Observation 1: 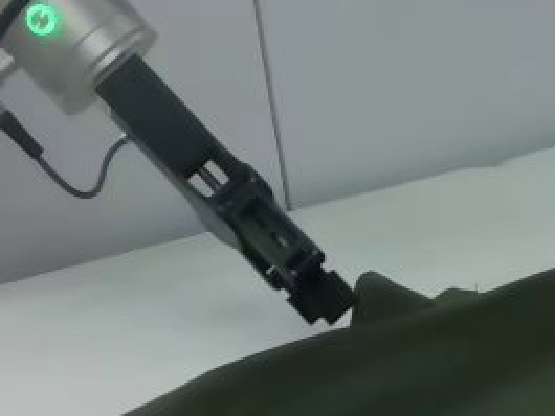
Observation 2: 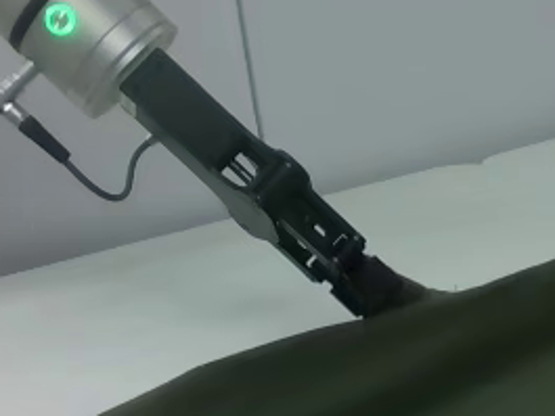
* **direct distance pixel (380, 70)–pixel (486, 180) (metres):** 0.13
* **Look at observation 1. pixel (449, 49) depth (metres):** 0.97
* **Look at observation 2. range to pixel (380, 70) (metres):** 0.96
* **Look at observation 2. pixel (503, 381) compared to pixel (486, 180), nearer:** pixel (503, 381)
